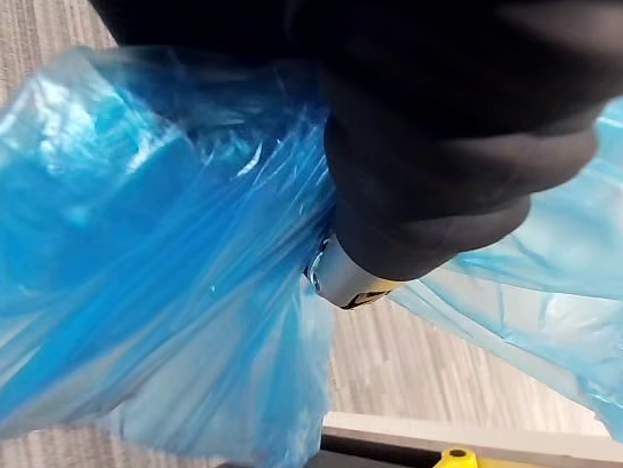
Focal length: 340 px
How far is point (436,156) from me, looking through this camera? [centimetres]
I'd estimate 7.0 cm.
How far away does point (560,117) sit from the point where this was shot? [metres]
That's 0.060 m.
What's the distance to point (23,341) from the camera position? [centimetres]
That's 13.7 cm.
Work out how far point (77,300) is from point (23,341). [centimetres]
roughly 2.6 cm
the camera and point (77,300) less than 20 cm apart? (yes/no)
yes
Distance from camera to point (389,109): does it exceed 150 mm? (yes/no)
no
